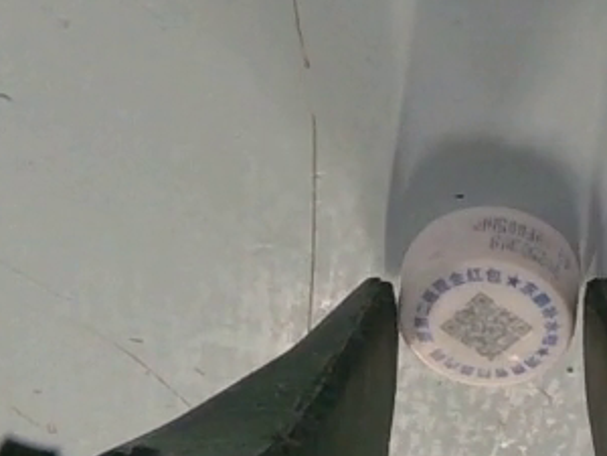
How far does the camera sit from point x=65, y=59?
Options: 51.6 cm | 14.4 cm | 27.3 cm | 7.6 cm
14.4 cm

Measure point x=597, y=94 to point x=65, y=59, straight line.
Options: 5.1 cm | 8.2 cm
8.2 cm

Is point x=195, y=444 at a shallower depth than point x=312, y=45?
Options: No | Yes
Yes

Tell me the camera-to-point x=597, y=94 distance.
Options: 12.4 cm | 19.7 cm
12.4 cm

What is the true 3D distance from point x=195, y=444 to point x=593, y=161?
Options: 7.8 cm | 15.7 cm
7.8 cm

